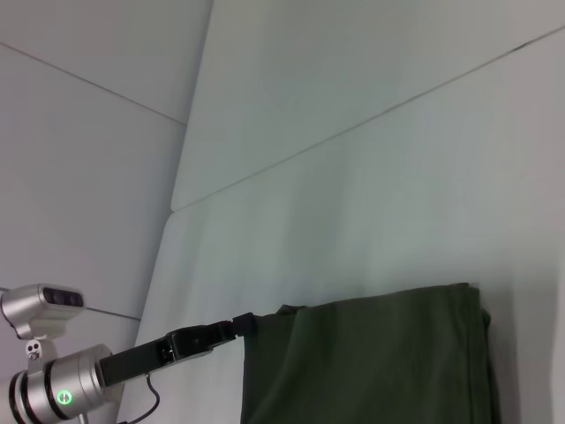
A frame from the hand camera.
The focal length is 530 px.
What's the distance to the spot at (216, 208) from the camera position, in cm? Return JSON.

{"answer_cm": 82.9}

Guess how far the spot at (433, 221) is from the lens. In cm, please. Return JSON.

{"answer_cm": 43.9}

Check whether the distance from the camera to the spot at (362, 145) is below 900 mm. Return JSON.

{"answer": true}

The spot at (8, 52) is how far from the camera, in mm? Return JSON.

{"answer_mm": 928}

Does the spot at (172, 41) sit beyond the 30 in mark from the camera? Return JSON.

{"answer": true}

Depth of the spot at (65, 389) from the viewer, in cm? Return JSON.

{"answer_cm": 48.6}

